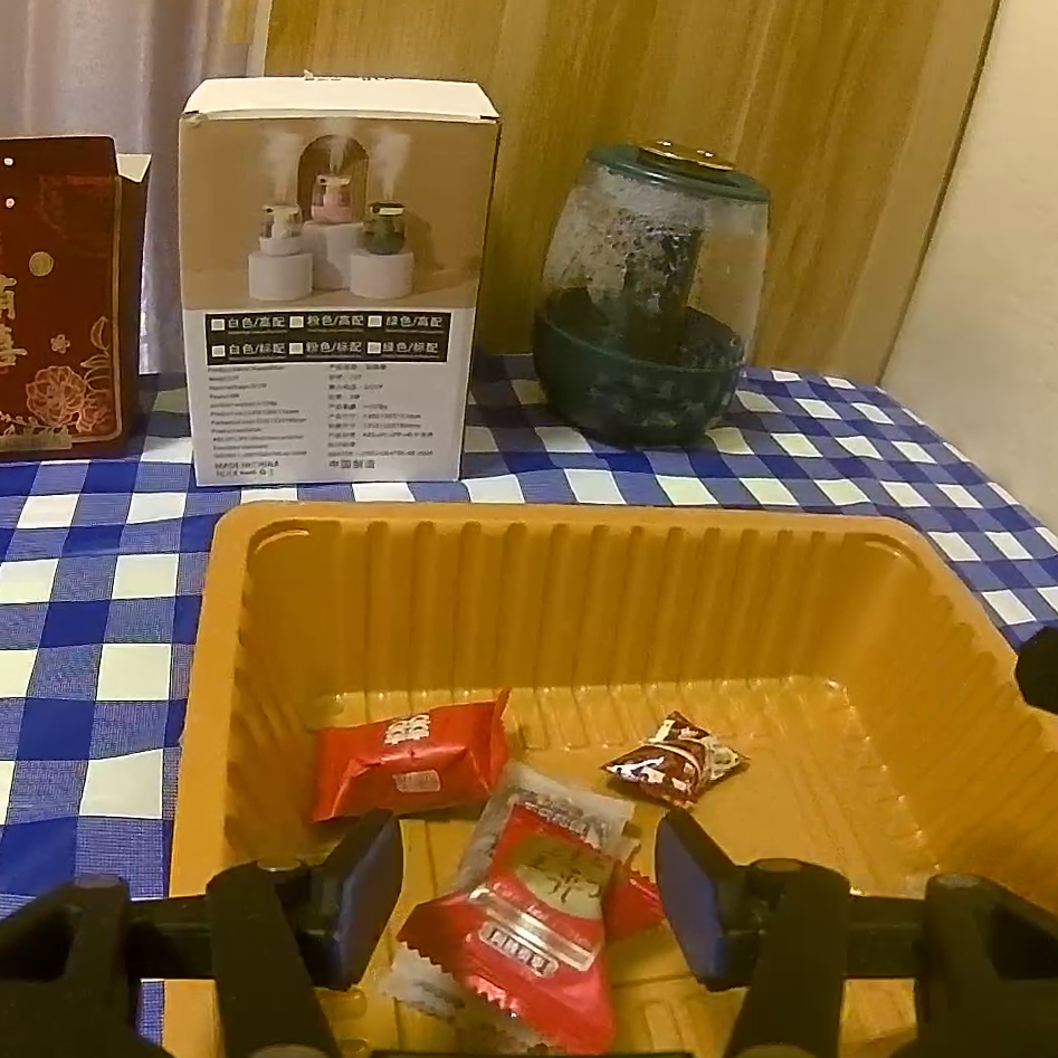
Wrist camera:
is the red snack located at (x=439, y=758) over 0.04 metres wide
nope
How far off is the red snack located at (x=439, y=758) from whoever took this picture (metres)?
0.239 metres
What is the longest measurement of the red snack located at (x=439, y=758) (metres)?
0.060 metres
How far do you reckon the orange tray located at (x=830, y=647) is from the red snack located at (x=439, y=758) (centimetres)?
17.9 centimetres
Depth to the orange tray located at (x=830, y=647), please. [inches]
13.0 inches
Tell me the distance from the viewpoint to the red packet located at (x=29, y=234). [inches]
11.4 inches
